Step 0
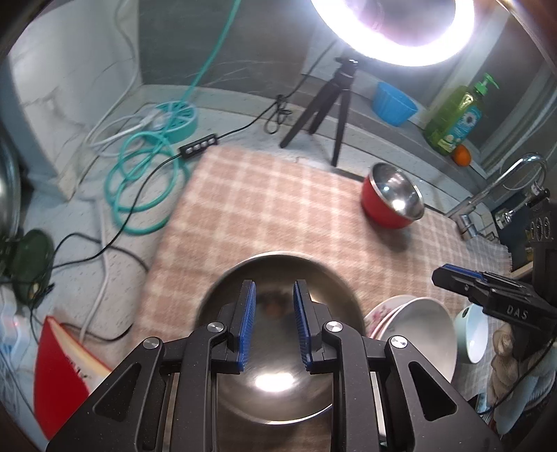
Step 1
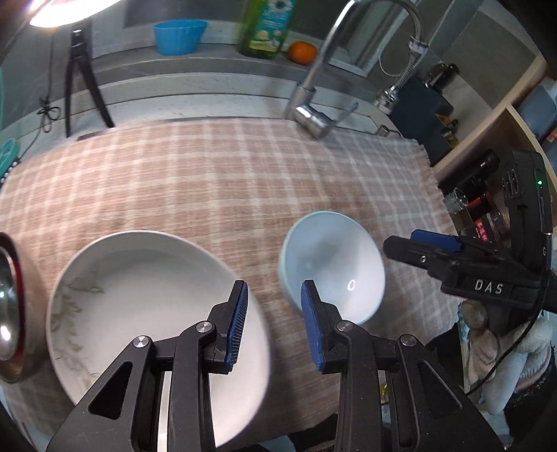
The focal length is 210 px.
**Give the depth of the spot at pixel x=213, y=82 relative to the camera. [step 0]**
357mm.

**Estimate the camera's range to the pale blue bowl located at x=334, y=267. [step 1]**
215mm.

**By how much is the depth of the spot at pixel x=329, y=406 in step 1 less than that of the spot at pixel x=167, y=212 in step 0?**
104mm.

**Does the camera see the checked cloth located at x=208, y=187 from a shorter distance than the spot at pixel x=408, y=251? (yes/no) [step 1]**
No.

